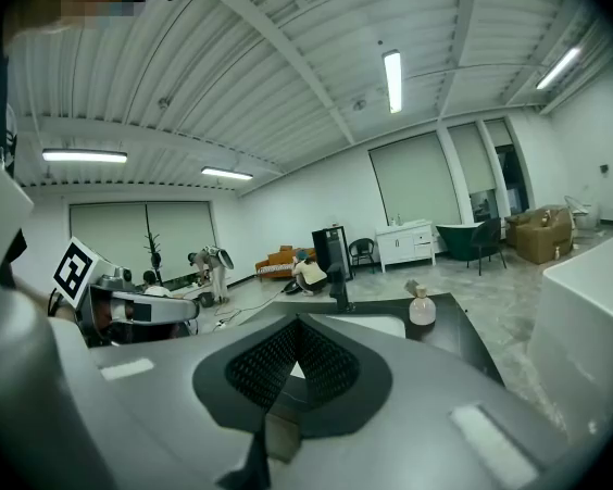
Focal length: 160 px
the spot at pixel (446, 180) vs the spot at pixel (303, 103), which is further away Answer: The spot at pixel (446, 180), by depth.
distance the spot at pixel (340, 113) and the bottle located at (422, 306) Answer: About 2.86 m.
